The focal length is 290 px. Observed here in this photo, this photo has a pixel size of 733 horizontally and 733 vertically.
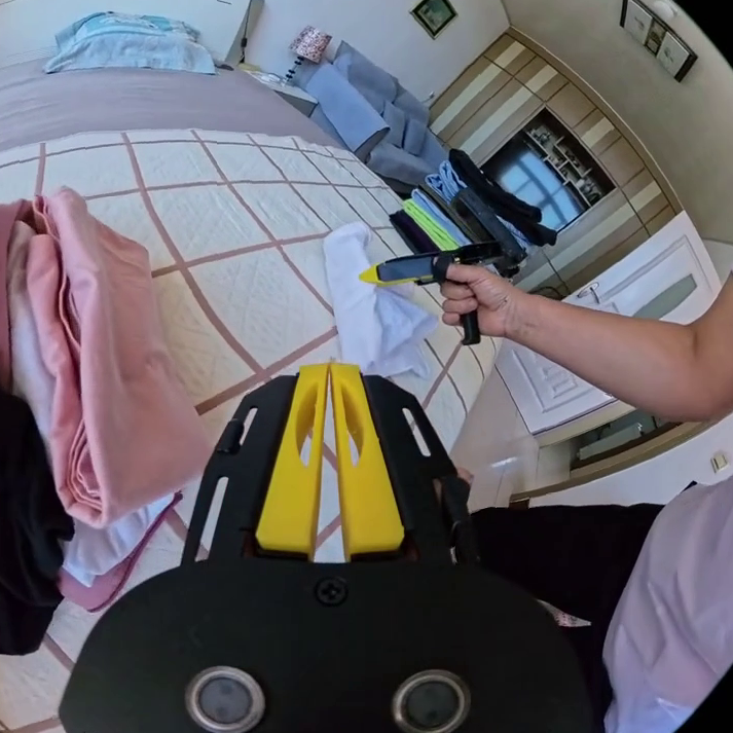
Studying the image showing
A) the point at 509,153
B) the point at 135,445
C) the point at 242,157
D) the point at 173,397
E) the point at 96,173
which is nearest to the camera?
the point at 135,445

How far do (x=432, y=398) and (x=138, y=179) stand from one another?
2.084 feet

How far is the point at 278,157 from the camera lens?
611 millimetres

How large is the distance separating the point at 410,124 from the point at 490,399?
2.701 metres

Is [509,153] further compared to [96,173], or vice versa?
[509,153]

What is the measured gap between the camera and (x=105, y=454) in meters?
0.091

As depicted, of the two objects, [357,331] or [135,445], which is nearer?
[135,445]

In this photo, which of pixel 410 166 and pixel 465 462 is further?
pixel 410 166

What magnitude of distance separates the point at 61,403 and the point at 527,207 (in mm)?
913

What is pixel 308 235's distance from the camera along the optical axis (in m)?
0.512

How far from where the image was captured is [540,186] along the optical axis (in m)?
2.828

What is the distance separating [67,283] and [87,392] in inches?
3.37

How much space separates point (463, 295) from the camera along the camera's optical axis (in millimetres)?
343

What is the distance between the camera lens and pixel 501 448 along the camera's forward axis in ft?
6.040

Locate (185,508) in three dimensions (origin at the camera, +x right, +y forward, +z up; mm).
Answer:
(-153, 198, -125)

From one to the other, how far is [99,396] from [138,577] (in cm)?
17.2

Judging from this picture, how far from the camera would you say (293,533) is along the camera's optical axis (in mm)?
60

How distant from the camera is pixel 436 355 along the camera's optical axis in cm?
58.8

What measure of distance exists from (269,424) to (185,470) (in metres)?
0.121

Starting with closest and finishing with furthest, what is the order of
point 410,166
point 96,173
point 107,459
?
point 107,459
point 96,173
point 410,166

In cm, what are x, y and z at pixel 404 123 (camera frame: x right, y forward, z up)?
(47.0, 224.0, 235.1)

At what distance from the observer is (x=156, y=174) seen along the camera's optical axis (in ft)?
1.114

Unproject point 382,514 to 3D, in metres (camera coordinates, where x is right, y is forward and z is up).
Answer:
(0.005, 0.068, -0.037)
